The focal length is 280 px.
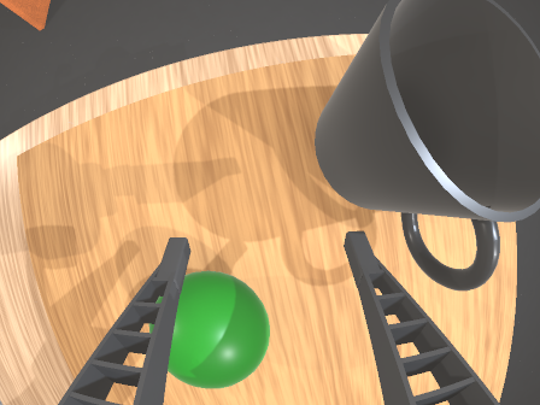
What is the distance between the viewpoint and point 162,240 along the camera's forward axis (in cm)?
17.3

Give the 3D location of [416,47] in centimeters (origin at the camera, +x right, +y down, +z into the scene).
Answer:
(7.2, -7.8, 11.1)

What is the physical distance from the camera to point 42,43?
100.9 centimetres

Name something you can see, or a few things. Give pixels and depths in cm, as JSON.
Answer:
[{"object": "mug", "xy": [458, 115], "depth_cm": 13.0}, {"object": "ball", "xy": [217, 332], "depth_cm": 11.1}]

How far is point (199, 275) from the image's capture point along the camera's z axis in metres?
0.14

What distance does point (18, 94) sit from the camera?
101.0cm

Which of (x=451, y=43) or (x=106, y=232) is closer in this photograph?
(x=451, y=43)

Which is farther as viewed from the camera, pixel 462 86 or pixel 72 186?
pixel 72 186

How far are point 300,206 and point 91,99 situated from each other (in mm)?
176

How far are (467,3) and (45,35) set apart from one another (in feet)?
6.10

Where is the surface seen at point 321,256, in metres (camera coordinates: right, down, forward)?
(0.033, 0.034, 0.173)

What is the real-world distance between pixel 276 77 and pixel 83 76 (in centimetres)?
131.7

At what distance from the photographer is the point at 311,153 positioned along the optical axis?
173 millimetres

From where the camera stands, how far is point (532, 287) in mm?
1022

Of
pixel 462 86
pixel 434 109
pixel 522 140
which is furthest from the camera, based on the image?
pixel 434 109

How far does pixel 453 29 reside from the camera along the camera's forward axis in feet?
0.28

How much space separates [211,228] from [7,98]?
1.80 meters

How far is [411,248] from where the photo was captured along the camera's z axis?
14.0cm
